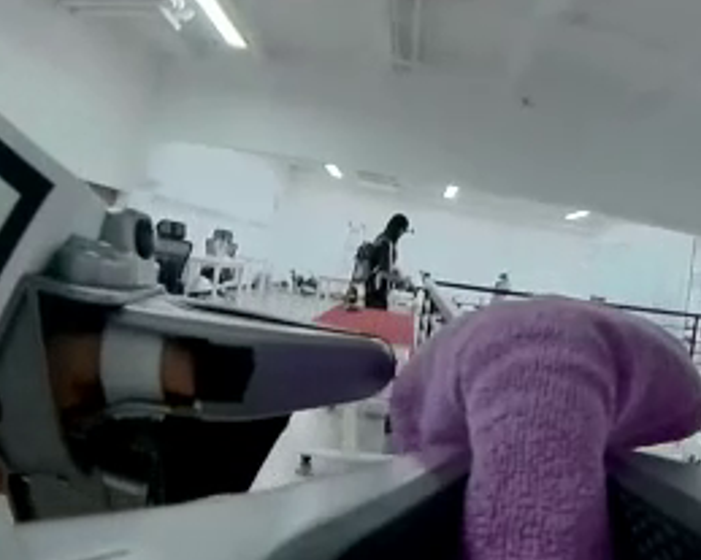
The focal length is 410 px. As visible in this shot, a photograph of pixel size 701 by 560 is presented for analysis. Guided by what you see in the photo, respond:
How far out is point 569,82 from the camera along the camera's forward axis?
3840 millimetres

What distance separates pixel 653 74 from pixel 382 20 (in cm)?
281.0

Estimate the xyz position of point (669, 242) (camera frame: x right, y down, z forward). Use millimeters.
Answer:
(5421, -606, 5546)

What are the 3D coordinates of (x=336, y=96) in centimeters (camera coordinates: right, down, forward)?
(-25.0, -201.7, 451.3)

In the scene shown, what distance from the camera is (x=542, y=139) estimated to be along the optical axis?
13.629 feet

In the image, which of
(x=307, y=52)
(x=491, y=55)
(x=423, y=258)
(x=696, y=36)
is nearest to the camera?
(x=696, y=36)

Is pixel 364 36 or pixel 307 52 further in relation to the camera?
pixel 307 52

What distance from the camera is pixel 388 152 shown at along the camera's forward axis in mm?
4549

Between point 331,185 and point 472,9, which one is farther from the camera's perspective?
point 331,185

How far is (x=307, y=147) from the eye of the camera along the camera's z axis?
4.679 m

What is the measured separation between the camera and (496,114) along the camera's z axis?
13.786ft

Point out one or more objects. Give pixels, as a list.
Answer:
- purple cloth (539, 442)

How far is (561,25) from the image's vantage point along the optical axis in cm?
296.8

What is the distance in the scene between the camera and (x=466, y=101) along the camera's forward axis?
13.895 feet

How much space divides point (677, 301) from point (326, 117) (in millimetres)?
6059

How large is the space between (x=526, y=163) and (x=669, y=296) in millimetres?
3919

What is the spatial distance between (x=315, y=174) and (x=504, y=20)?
19.157 feet

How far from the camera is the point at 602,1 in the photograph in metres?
2.452
